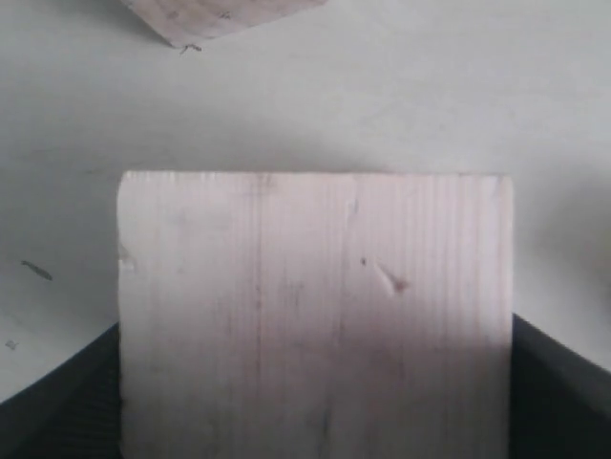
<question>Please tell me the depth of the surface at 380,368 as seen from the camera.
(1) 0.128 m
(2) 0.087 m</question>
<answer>2</answer>
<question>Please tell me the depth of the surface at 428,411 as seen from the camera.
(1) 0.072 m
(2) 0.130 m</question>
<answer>1</answer>
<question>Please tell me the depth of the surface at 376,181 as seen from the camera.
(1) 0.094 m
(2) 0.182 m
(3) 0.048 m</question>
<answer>1</answer>
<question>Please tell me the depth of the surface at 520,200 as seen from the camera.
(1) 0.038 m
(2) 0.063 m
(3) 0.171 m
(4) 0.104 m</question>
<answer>3</answer>
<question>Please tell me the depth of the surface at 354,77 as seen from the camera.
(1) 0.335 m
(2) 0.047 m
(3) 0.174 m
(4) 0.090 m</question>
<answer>3</answer>
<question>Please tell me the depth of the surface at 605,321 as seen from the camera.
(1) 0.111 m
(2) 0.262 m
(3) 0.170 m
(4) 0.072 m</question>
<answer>3</answer>
